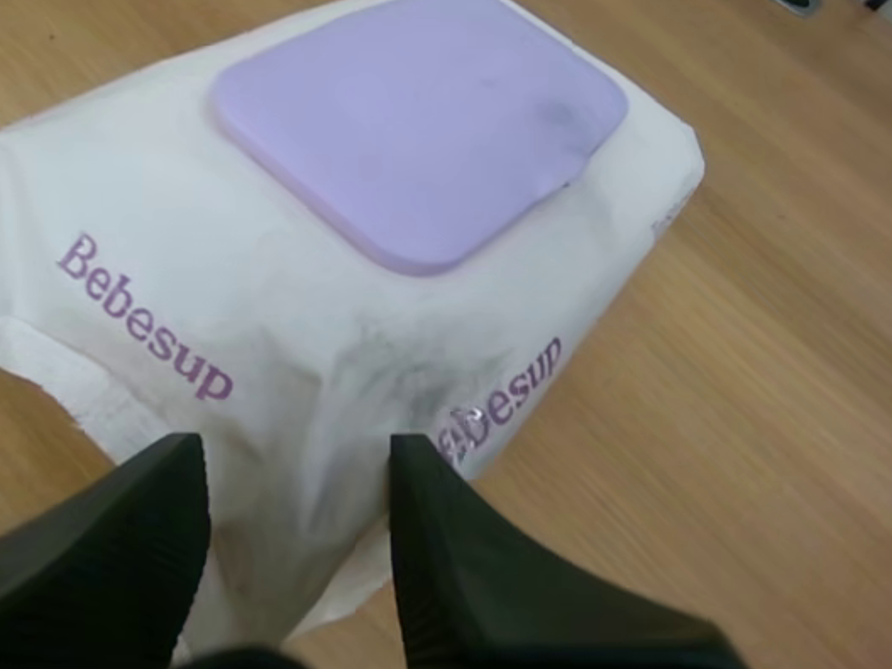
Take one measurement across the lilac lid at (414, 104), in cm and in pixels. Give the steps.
True span: about 6.6 cm
Opposite edges: (322, 26), (532, 205)
Apparent span = sqrt((532 - 322)^2 + (205 - 26)^2) = 276 px
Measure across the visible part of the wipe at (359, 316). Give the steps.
True span: about 11.6 cm
Opposite edges: (104, 87), (503, 446)
Apparent span = sqrt((503 - 104)^2 + (446 - 87)^2) = 537 px
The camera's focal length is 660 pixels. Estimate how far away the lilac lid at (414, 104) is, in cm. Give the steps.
Depth = focal length * true span / apparent span = 660 * 6.6 / 276 = 15.8 cm
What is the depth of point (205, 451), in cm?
12.2
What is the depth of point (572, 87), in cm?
17.5
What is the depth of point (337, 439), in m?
0.119
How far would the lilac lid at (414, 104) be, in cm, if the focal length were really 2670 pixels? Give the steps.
Depth = focal length * true span / apparent span = 2670 * 6.6 / 276 = 63.8 cm
